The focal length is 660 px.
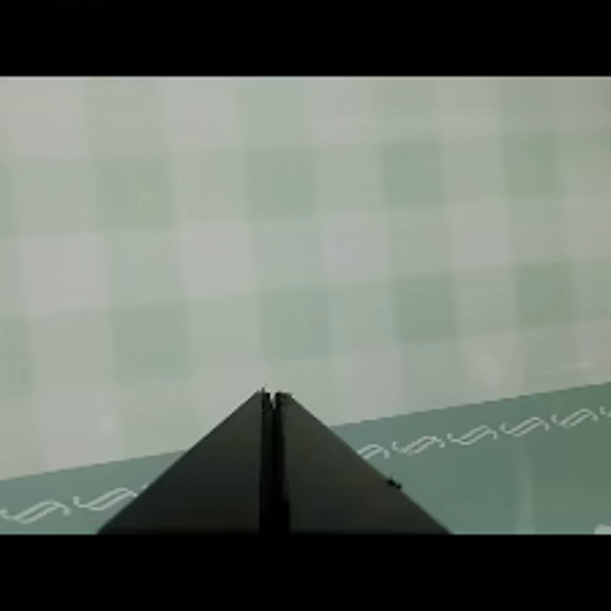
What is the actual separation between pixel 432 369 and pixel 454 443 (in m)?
0.045

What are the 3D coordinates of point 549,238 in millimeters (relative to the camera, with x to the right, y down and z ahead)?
(160, -47, 397)

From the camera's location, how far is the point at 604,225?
0.406 m

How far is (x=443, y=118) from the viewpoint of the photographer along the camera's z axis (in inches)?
14.96

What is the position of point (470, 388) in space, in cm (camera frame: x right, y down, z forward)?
(10.9, 4.3, 38.5)

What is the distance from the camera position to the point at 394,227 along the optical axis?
0.373 m

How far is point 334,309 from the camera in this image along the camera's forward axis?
1.197 ft

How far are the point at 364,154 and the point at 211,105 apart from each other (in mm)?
89

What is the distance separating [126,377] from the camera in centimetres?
33.8

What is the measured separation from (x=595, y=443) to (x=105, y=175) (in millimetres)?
329

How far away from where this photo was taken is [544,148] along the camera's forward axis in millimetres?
396

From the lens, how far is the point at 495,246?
0.388 m

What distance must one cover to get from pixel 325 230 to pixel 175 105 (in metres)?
0.104

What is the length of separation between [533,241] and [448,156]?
0.241 ft

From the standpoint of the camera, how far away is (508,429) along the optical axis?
0.391 m

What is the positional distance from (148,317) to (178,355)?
25mm

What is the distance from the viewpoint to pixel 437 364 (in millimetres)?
380

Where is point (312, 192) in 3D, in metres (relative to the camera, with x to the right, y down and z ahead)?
(0.015, -0.068, 0.361)
